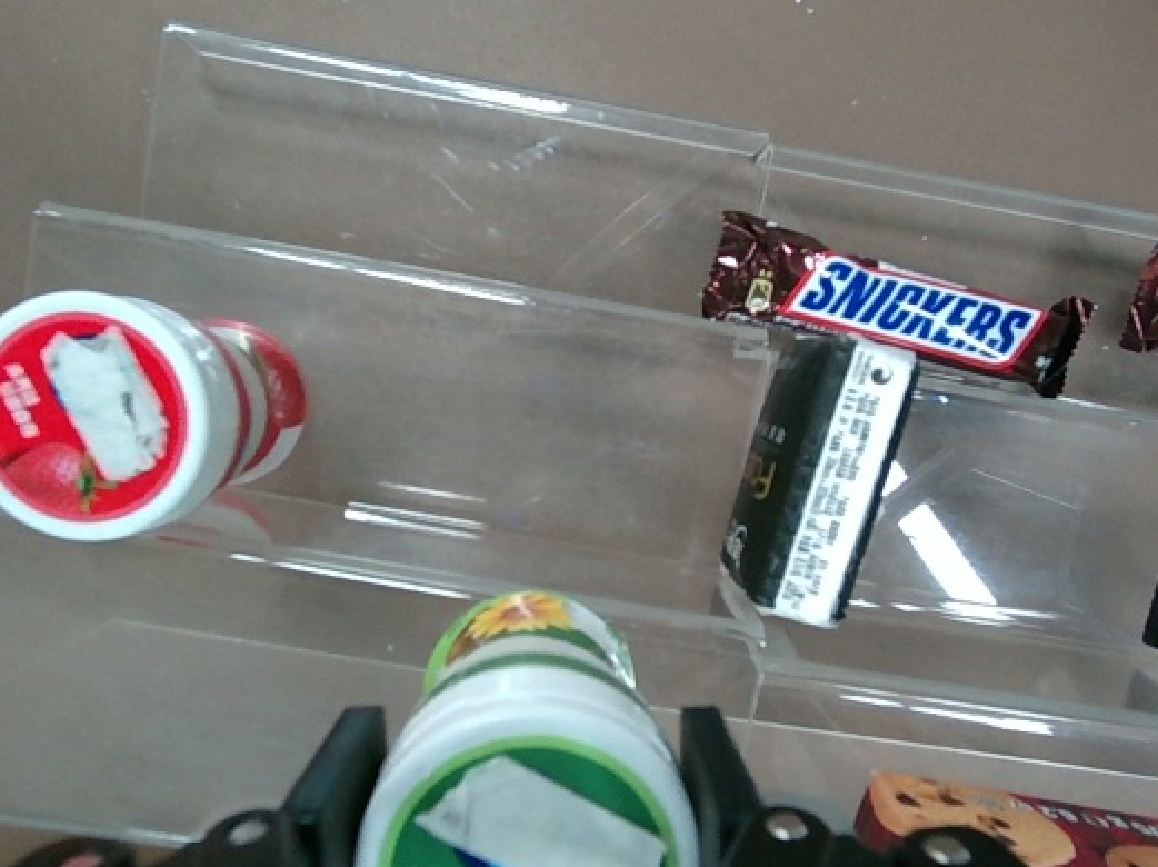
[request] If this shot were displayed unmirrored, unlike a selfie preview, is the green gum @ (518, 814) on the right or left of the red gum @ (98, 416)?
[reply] Right
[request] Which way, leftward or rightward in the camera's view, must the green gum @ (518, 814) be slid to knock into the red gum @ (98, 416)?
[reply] Leftward
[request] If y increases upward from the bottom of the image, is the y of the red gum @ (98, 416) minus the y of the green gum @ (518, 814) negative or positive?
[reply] Positive
